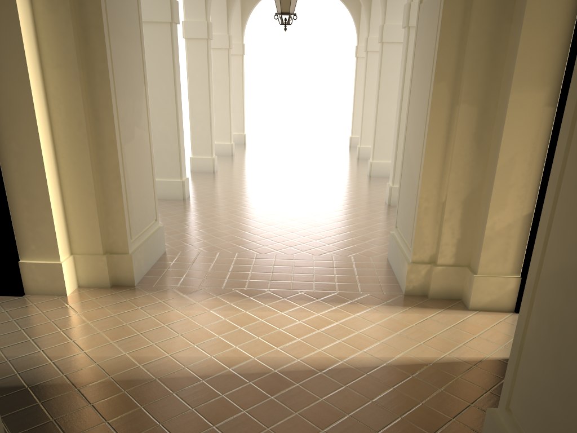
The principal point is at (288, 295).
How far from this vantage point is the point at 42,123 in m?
5.47

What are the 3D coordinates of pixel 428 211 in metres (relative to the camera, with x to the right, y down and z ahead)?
(1.70, -1.01, 5.98)

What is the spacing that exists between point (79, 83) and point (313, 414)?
4.41 metres

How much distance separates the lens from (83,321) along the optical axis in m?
5.49

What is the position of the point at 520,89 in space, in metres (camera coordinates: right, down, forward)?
(2.38, -2.11, 5.05)

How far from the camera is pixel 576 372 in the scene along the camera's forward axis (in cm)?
243

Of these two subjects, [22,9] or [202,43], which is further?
[202,43]

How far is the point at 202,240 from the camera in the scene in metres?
8.39

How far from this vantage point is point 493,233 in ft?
18.5

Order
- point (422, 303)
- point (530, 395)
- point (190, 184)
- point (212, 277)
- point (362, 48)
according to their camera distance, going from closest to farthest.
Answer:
1. point (530, 395)
2. point (422, 303)
3. point (212, 277)
4. point (190, 184)
5. point (362, 48)

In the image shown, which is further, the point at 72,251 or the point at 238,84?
the point at 238,84

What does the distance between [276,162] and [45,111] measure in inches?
467

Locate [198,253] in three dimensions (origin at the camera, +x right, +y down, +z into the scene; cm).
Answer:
(-141, -66, 774)

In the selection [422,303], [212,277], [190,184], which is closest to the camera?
[422,303]

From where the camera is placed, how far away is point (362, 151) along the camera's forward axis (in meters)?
18.1

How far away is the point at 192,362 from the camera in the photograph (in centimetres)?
472

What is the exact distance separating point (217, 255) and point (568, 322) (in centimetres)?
580

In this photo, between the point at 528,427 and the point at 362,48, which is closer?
the point at 528,427

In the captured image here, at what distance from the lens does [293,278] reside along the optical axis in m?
6.83

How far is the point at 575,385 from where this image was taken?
244 centimetres

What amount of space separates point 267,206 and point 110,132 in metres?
5.29

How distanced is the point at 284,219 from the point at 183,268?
326cm

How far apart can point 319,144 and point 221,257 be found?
1617cm
